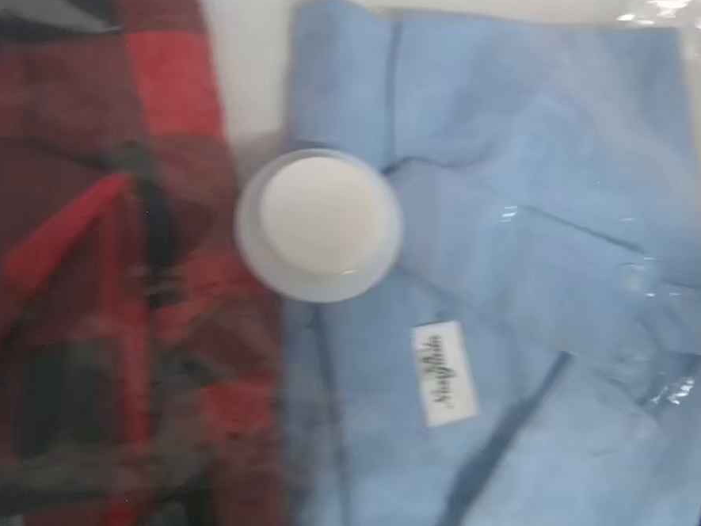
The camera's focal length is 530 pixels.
Prompt: What's the distance to the blue shirt at <545, 215> from the camera position? Report lengths in m. Answer in a sentence.
Response: From where the picture was taken, the blue shirt at <545, 215> is about 0.221 m away.

Prompt: Tell me the distance between the camera and pixel <99, 32>. Report lengths in m. Answer in a sentence.
Response: The distance from the camera to pixel <99, 32> is 0.203 m.

Prompt: Pick the farther one: pixel <653, 15> or pixel <120, 351>. Answer in a sentence.
Response: Of pixel <653, 15> and pixel <120, 351>, the one sitting further away is pixel <653, 15>.

Prompt: the depth at pixel <539, 413>? Report lengths in m. Answer in a sentence.
Response: The camera is separated from pixel <539, 413> by 0.199 m.

Prompt: What's the z-distance of pixel <0, 431> from the camera? Report lengths in m. Answer in a sentence.
Response: The distance between the camera and pixel <0, 431> comes out to 0.169 m.

Prompt: Distance of pixel <83, 453> from the lens? Report lengths in m. Answer in a sentence.
Response: The camera depth at pixel <83, 453> is 0.172 m.

Prompt: What's the distance from my viewpoint to pixel <657, 456>? Report lengths in m. Answer in a sentence.
Response: The picture puts pixel <657, 456> at a depth of 0.204 m.

